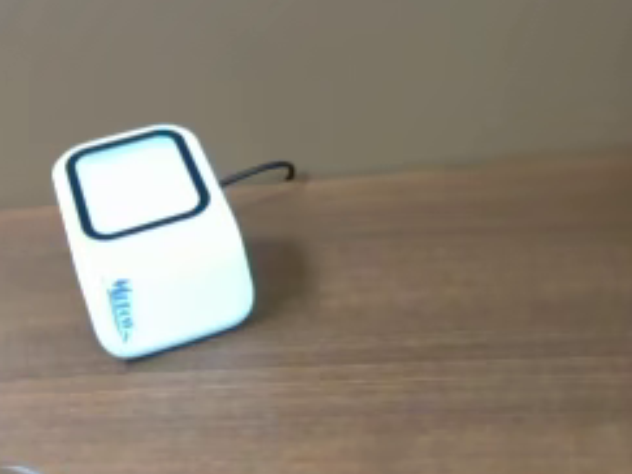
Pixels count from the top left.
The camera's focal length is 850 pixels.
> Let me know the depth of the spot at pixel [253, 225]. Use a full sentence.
The estimated depth of the spot at pixel [253, 225] from the camera is 58.4cm.
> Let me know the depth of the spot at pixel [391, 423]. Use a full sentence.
The estimated depth of the spot at pixel [391, 423] from the camera is 38.4cm.
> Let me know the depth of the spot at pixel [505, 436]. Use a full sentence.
The estimated depth of the spot at pixel [505, 436] from the camera is 36.5cm.
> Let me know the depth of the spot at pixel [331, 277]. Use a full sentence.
The estimated depth of the spot at pixel [331, 277] from the camera is 50.7cm.
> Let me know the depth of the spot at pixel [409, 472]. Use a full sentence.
The estimated depth of the spot at pixel [409, 472] from the camera is 35.6cm.
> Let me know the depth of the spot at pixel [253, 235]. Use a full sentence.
The estimated depth of the spot at pixel [253, 235] from the camera is 56.8cm.
